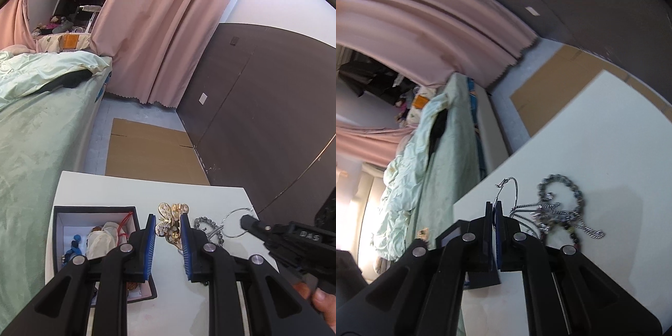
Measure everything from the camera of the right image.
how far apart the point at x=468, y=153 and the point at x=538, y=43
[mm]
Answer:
About 1427 millimeters, straight-line.
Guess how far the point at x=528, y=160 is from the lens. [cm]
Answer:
Around 25.9 centimeters.
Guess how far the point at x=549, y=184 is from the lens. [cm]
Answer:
I'd estimate 21.5 centimeters.
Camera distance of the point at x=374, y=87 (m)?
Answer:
Roughly 1.344 meters.
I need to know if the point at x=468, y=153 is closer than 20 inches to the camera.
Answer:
no
